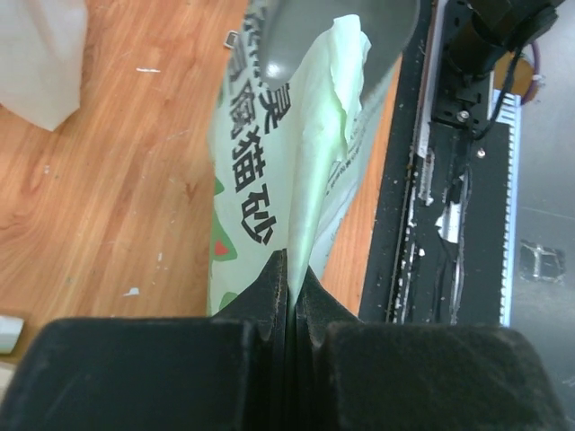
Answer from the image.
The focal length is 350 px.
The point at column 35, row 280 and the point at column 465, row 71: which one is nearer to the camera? The point at column 35, row 280.
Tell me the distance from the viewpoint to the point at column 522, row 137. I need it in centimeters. 44.5 cm.
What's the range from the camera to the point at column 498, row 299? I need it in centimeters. 38.4 cm.
